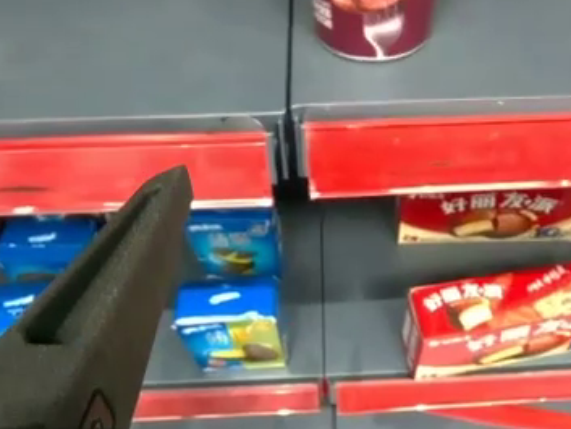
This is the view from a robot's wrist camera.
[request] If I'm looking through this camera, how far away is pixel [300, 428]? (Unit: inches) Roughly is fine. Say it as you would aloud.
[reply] thirty-two inches
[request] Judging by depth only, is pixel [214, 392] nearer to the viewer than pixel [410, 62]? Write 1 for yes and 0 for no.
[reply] 0
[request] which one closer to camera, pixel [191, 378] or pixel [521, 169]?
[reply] pixel [521, 169]
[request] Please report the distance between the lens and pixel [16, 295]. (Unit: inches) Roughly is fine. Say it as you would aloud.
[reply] twenty inches
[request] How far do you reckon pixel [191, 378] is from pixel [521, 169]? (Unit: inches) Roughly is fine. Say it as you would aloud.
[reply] sixteen inches
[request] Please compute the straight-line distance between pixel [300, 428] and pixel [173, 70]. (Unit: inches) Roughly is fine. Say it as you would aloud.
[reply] twenty-six inches
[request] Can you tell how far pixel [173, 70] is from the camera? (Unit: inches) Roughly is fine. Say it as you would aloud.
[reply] twelve inches
